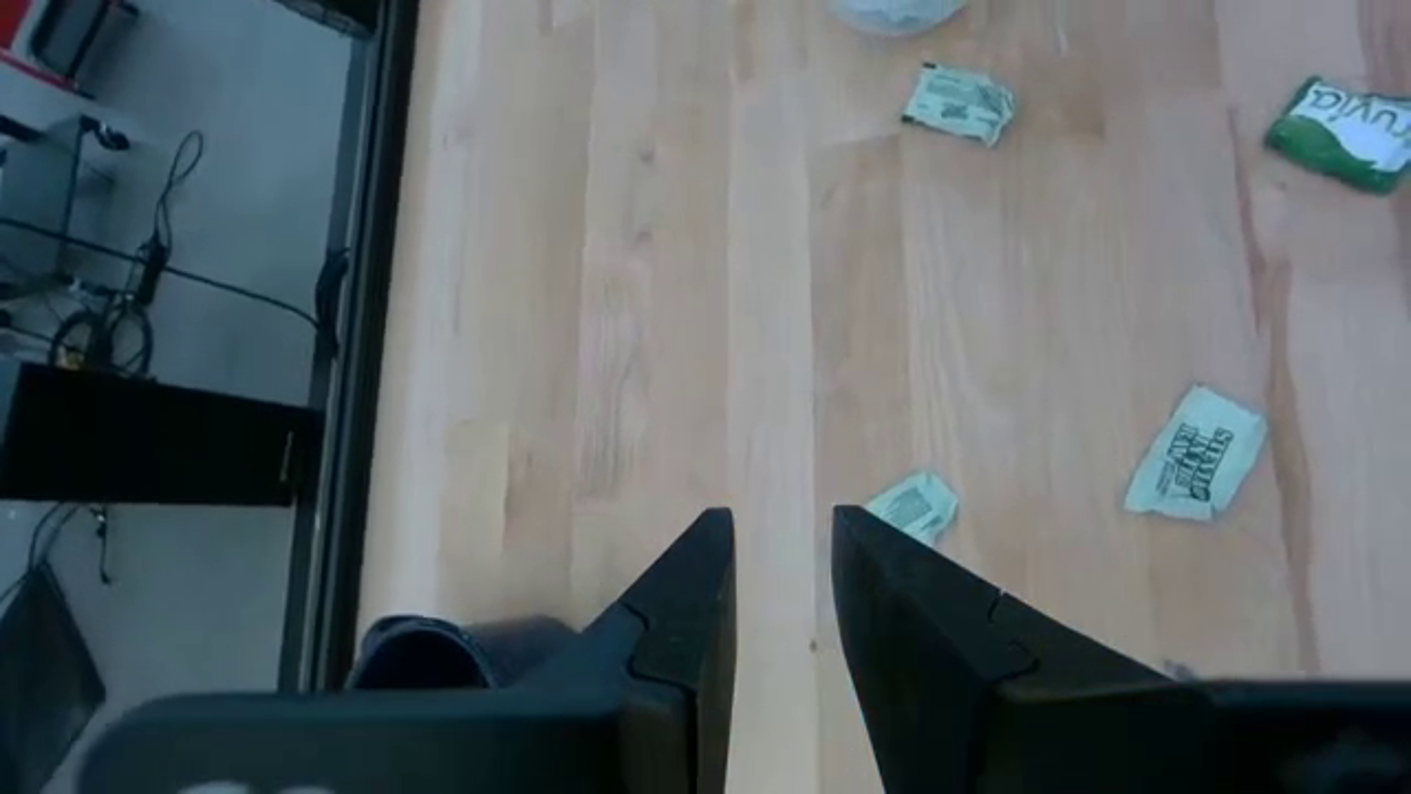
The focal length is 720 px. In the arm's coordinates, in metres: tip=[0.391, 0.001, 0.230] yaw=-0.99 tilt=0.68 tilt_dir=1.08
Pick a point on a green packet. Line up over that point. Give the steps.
Green packet: at (1339, 131)
Where the gripper would land: (926, 560)
Offset right in the picture: about 0.174 m
Offset up in the picture: about 0.166 m
Picture right, in the arm's axes = (cos(yaw), sin(yaw)) = (cos(-0.99), sin(-0.99)) = (0.549, -0.836)
Picture up, in the arm's axes = (-sin(yaw), cos(yaw)) = (0.836, 0.549)
Move = offset right * picture right + offset up * picture up = 0.174 * (0.549, -0.836) + 0.166 * (0.836, 0.549) = (0.234, -0.054) m
New position = tip + move = (0.391, 0.001) + (0.234, -0.054) = (0.625, -0.053) m
Distance to move = sqrt(0.234^2 + (-0.054)^2) = 0.240 m
Lined up before the move (within 0.02 m)? 0.240 >= 0.02, so no
